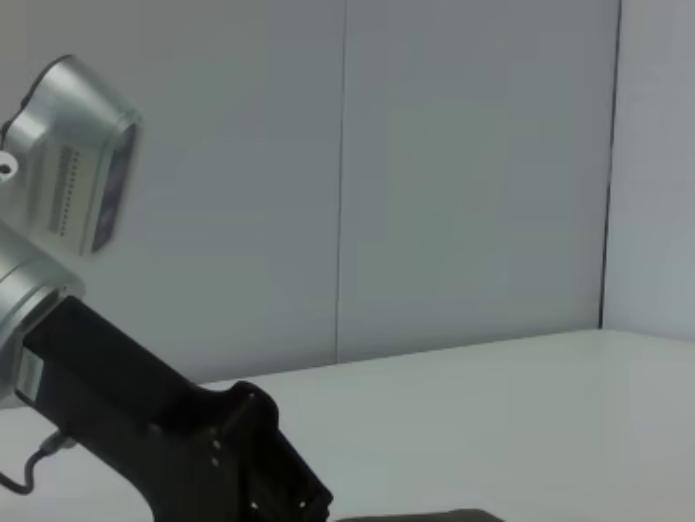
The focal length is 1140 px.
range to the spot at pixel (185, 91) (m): 0.941
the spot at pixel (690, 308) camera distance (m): 1.242
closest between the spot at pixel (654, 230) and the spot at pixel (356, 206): spot at pixel (356, 206)
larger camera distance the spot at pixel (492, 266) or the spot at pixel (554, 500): spot at pixel (492, 266)
